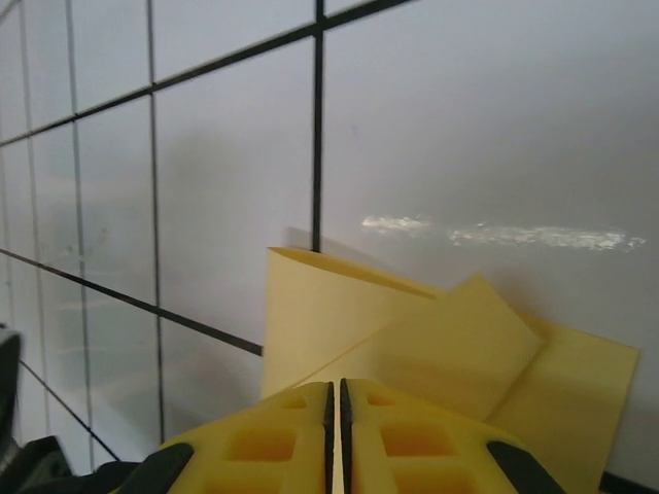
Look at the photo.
depth at the paper seen at (x=453, y=340): 0.090 metres
depth at point (x=18, y=322): 0.379 metres
depth at point (x=450, y=181): 0.091 metres
depth at point (x=25, y=178): 0.326 metres
depth at point (x=282, y=59): 0.123 metres
depth at point (x=246, y=100): 0.136 metres
point (x=512, y=195) distance from viewpoint: 0.083 metres
camera range to point (x=656, y=317): 0.069 metres
